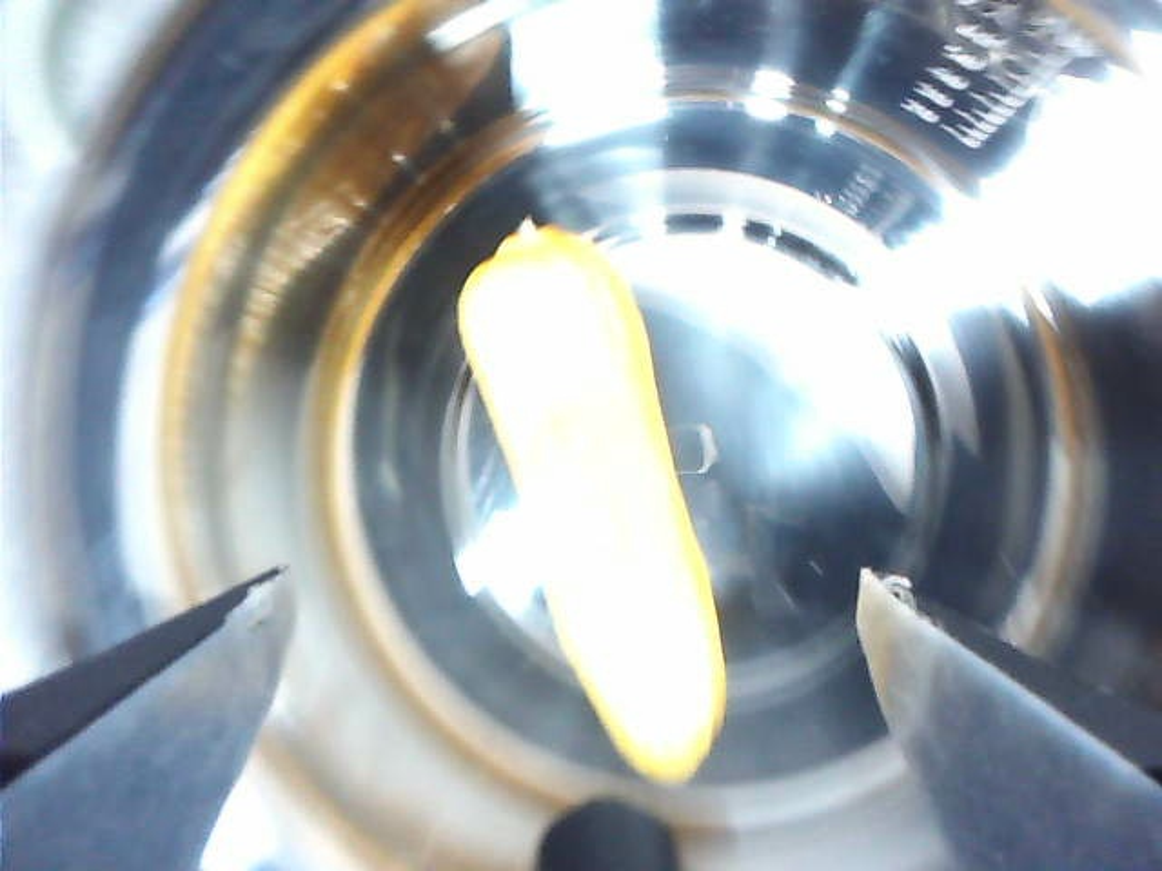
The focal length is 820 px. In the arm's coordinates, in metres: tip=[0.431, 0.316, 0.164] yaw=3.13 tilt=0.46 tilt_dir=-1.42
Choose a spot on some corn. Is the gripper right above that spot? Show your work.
Corn: at (590, 567)
Going straight down, the gripper lands at: (617, 589)
Error right in the picture ~ -0.006 m
Error up in the picture ~ 0.005 m
Picture right, in the arm's axes = (cos(yaw), sin(yaw)) = (cos(3.13), sin(3.13)) = (-1.000, 0.012)
Picture up, in the arm's axes = (-sin(yaw), cos(yaw)) = (-0.012, -1.000)
Move = error right * picture right + error up * picture up = -0.006 * (-1.000, 0.012) + 0.005 * (-0.012, -1.000) = (0.006, -0.005) m
Target = tip + move = (0.431, 0.316) + (0.006, -0.005) = (0.437, 0.311) m
Length of the move = sqrt(0.006**2 + (-0.005)**2) = 0.008 m
Lined up (within 0.02 m)? 0.008 < 0.02, so yes
